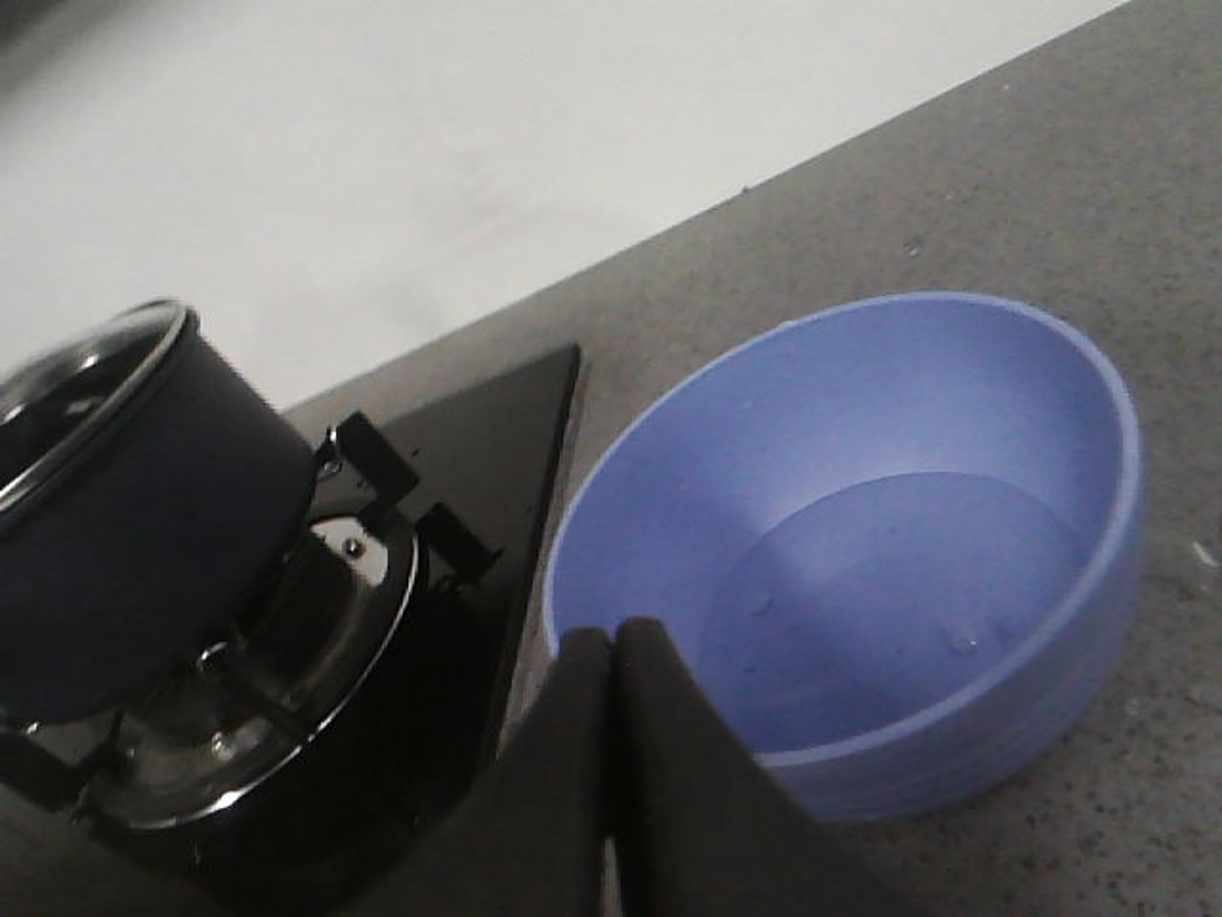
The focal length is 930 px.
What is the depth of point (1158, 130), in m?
0.390
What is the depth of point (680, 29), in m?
0.516
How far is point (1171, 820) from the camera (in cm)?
20.3
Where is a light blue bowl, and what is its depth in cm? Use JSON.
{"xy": [875, 516], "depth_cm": 28.4}
